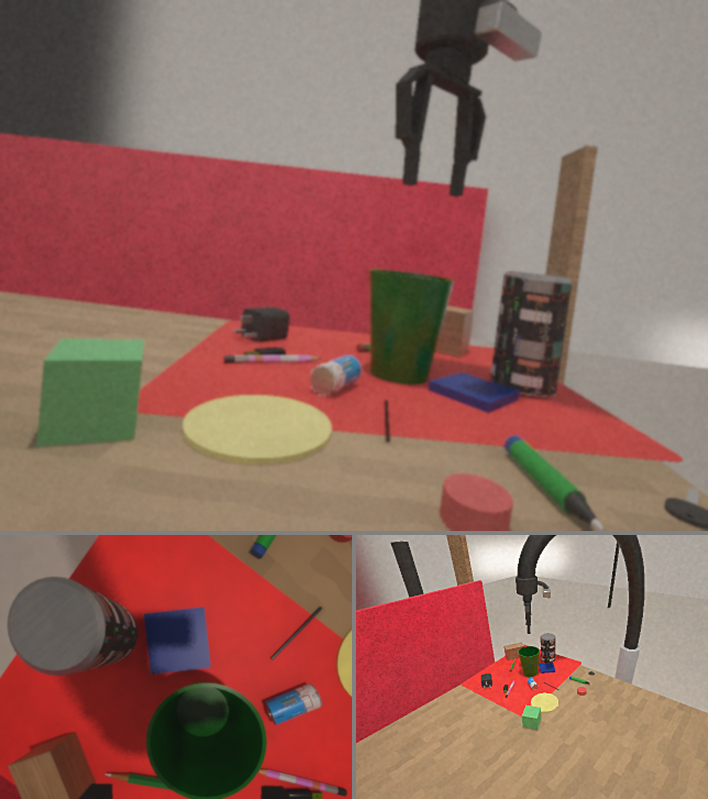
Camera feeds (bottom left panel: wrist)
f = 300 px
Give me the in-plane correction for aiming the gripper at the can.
left 79 mm and up 77 mm

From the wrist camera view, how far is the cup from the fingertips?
183 mm

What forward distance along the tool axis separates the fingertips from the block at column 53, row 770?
137 mm

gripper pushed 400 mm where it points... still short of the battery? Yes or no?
no

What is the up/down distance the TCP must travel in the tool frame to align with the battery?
up 7 mm

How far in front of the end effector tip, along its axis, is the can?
74 mm

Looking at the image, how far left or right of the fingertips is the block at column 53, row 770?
left 122 mm

